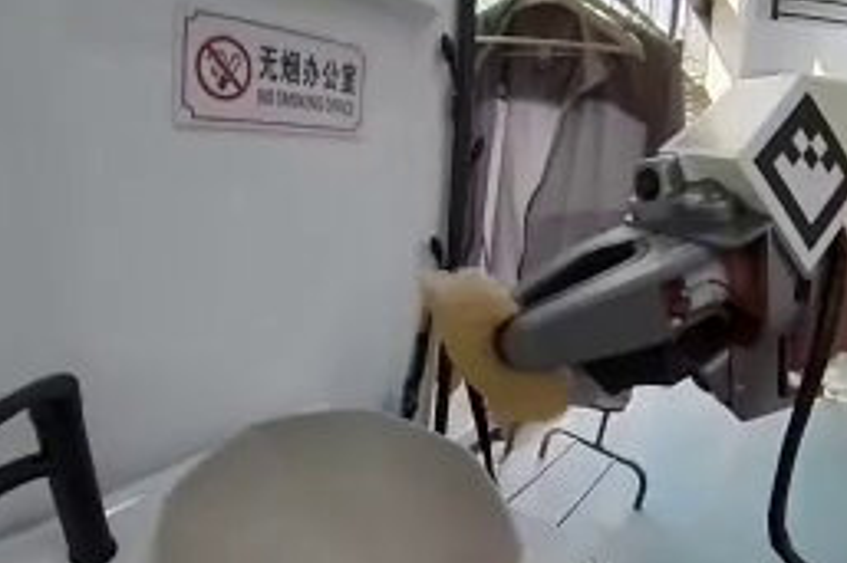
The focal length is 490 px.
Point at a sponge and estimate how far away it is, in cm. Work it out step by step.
Position in the image: (466, 307)
Edges: (446, 273), (543, 418)
Apparent size = sqrt((543 - 446)^2 + (418 - 273)^2) = 174 px
Actual size: about 8.4 cm
Distance = focal length * actual size / apparent size = 490 * 8.4 / 174 = 23.7 cm
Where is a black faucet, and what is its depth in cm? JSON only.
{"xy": [47, 400], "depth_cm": 33.5}
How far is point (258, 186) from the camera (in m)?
0.537
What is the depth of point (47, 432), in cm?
34.3
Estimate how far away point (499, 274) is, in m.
0.960
